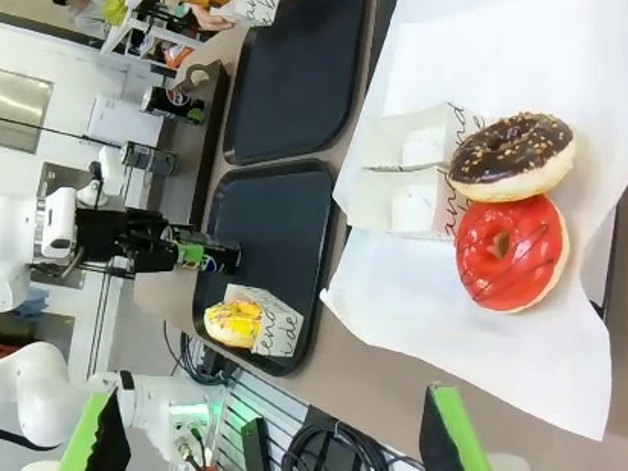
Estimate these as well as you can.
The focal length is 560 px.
From the camera, how far is the red-iced donut at (511, 250)?
a) 53.6 centimetres b) 34.4 centimetres
b) 34.4 centimetres
From the camera, how far is the chocolate-topped donut at (511, 156)?
a) 54.1 centimetres b) 156.7 centimetres c) 92.1 centimetres d) 31.8 centimetres
d) 31.8 centimetres
From the camera, how far is the surface at (227, 386)?
a) 44.6 centimetres b) 95.3 centimetres
b) 95.3 centimetres
